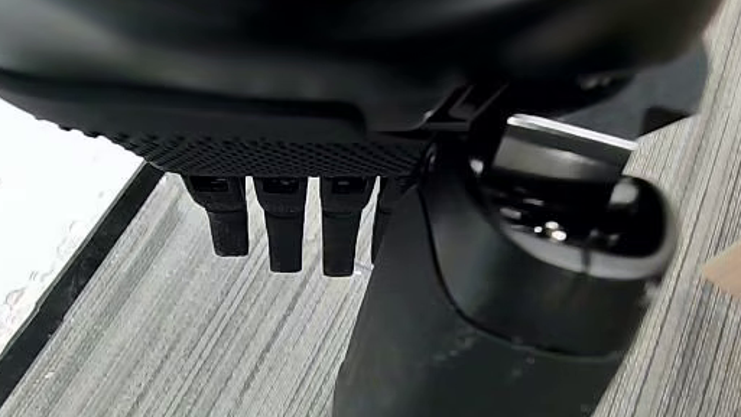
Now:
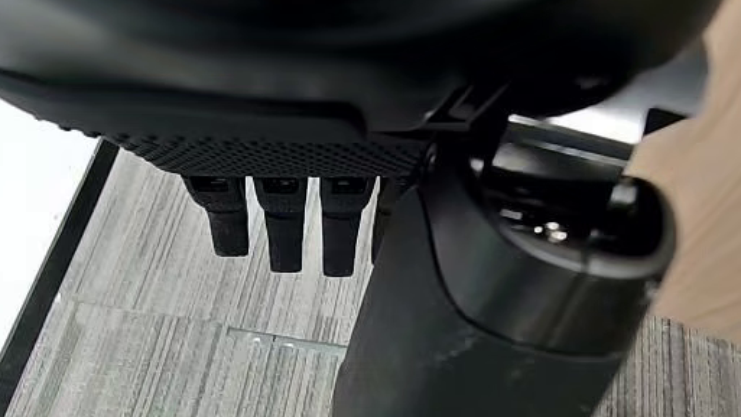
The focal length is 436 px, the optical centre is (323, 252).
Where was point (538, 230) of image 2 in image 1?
on the gripper
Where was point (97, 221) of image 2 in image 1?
hidden
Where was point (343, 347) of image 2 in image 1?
hidden
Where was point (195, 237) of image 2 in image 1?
hidden
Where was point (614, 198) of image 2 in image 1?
on the gripper
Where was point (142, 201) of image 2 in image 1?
hidden
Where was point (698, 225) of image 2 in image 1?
out of view
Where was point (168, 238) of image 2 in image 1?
hidden
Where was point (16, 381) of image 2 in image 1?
[107, 250]
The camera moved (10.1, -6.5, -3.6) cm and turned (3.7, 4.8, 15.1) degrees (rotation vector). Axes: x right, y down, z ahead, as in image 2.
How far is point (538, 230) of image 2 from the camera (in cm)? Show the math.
In image 1: it moves with the camera, so can't triangulate
Estimated depth ≈ 5.2 cm
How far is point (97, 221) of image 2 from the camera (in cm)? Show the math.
In image 1: hidden, so can't triangulate
Estimated depth ≈ 74.8 cm
